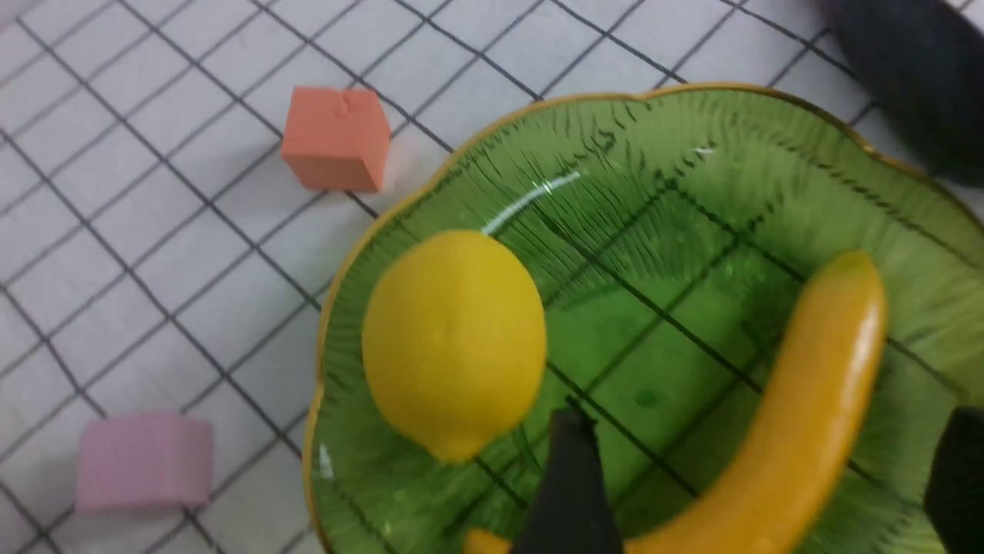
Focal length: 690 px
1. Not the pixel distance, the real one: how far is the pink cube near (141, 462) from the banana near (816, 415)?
23.6 centimeters
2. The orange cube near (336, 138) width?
4.6 centimeters
